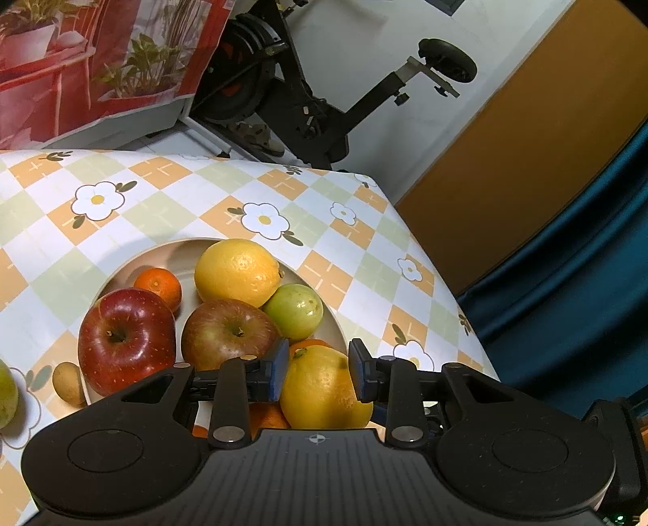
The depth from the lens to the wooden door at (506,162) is 57cm.
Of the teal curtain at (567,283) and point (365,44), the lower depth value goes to the teal curtain at (567,283).
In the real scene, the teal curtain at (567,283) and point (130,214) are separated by 76cm, point to point.
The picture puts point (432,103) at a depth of 102cm.
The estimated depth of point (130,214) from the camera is 24cm.
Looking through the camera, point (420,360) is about 30cm away.
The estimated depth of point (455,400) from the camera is 7cm.
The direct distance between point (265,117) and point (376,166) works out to 53cm.
